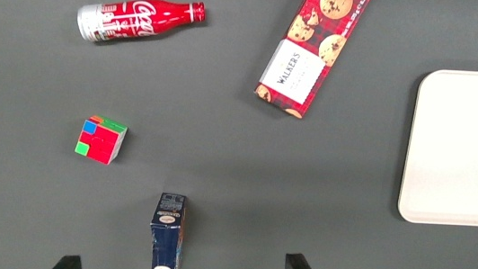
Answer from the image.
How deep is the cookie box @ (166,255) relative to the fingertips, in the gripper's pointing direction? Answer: About 26.4 cm
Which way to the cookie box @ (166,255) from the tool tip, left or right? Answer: Left
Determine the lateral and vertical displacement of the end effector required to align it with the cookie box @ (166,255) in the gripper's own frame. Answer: Left by 3.7 cm; down by 13.6 cm
